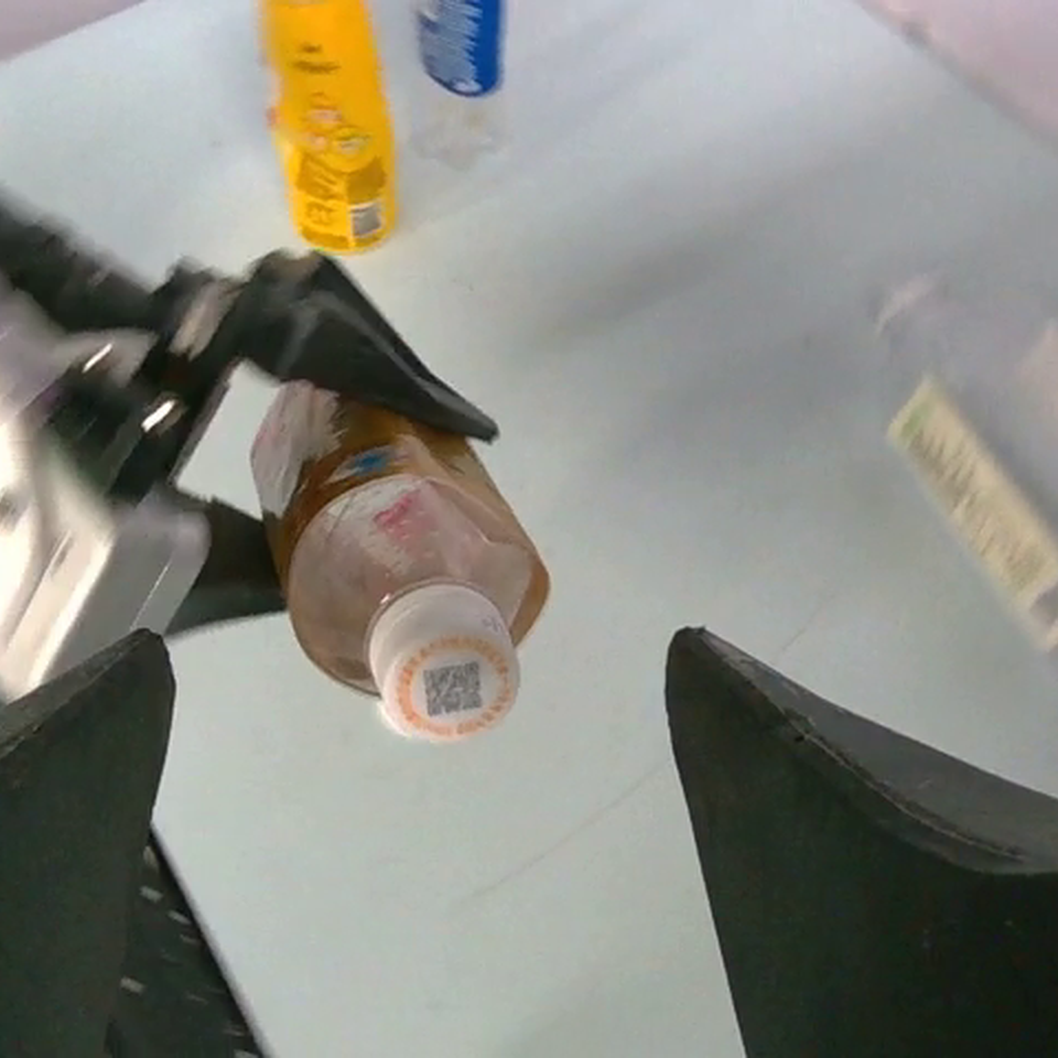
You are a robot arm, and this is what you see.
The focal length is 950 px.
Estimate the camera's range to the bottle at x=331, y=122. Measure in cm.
The bottle at x=331, y=122 sits about 50.2 centimeters away.
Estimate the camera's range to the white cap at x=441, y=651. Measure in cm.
The white cap at x=441, y=651 sits about 19.7 centimeters away.
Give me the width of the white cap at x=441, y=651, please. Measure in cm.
Somewhere near 3.0 centimeters.
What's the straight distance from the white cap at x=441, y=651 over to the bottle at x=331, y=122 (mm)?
Around 393 millimeters.
